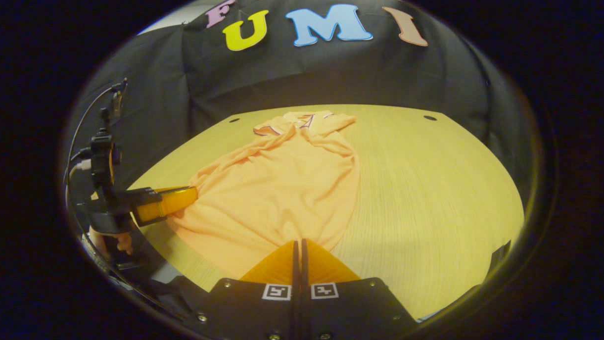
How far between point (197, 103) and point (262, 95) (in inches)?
21.14

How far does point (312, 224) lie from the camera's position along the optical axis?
168 mm

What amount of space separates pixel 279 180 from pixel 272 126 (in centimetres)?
22.0

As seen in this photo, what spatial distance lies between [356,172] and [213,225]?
0.221 meters

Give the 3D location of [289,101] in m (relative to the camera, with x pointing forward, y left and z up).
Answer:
(0.697, 0.060, 0.375)

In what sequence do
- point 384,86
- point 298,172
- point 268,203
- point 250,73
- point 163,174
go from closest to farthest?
1. point 268,203
2. point 298,172
3. point 163,174
4. point 384,86
5. point 250,73

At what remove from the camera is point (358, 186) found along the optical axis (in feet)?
0.681

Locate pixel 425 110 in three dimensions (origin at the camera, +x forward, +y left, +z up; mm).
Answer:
(508, -562, 313)

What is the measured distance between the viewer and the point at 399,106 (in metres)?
0.551

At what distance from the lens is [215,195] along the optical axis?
0.226 m

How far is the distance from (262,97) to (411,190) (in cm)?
78.5

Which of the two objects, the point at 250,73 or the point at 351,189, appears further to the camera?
the point at 250,73

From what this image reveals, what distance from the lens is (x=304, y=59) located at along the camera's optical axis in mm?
535

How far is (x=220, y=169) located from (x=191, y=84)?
99.6 centimetres

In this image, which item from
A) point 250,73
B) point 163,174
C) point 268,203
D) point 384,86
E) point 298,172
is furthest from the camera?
point 250,73

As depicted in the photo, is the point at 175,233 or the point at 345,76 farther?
the point at 345,76

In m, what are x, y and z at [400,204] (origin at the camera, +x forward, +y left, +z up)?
(0.168, -0.125, -0.048)

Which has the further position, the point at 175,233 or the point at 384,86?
the point at 384,86

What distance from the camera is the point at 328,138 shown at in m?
0.331

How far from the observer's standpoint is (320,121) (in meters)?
0.405

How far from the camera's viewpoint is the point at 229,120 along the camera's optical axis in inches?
28.42

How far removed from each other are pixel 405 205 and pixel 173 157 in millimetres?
691

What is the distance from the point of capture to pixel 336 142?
30.3 centimetres
